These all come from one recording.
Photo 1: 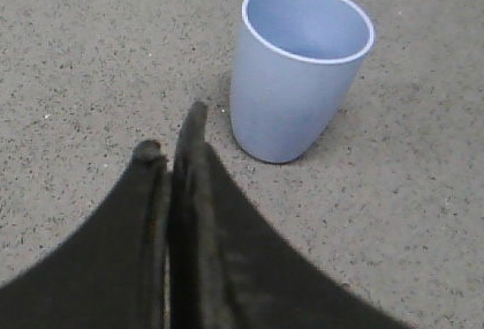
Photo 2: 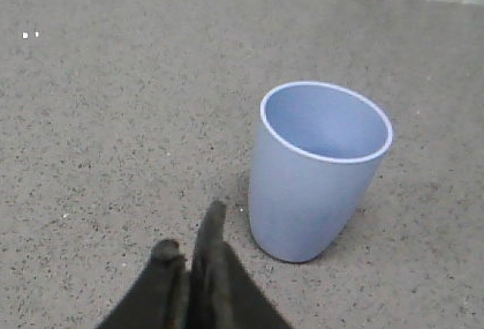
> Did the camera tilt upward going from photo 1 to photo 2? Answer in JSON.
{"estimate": "yes"}
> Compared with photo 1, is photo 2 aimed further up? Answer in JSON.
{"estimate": "yes"}
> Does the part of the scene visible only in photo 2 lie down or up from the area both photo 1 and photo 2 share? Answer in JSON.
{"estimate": "up"}
